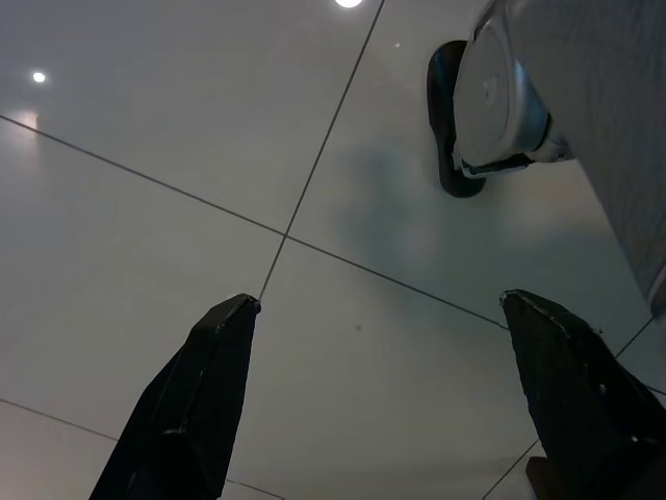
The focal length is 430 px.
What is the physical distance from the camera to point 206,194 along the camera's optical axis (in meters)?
0.600

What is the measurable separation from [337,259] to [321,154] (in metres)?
0.155

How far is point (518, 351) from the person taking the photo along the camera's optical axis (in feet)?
0.338

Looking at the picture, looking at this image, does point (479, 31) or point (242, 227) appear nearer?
point (479, 31)

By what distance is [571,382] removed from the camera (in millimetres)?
78

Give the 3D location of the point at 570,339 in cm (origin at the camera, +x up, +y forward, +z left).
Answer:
(-1.7, 8.0, -4.4)

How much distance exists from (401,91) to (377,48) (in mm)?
61

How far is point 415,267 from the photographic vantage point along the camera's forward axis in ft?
2.074

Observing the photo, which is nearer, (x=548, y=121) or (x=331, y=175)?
(x=548, y=121)

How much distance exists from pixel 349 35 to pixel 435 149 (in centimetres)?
18.2

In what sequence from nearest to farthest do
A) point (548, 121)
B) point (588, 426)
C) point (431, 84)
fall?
point (588, 426) → point (548, 121) → point (431, 84)

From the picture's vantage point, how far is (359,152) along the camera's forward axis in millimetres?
573

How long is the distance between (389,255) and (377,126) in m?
0.185

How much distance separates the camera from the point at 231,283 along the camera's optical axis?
2.127 ft

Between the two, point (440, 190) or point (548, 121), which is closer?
point (548, 121)

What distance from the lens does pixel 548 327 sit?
3.43 inches

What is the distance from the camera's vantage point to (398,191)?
1.934 ft

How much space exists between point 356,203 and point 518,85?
0.400 m

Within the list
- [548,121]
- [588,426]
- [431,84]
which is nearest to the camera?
[588,426]

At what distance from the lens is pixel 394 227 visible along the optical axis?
0.609 metres

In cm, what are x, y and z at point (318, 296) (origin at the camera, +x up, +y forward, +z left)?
(-7.5, 65.2, 2.8)

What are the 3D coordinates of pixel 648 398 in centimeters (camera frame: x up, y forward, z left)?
(-2.5, 6.9, -5.1)

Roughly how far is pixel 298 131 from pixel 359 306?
0.277 m
